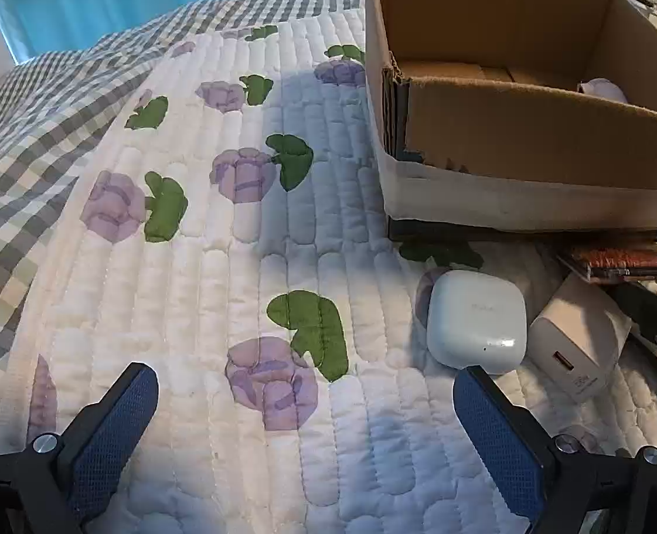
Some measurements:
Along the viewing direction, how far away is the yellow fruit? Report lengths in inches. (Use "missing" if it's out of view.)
missing

Locate a white earbud case and estimate the distance from the camera (inches). (Use "missing" if it's out of view.)
477,321, 5.9 inches

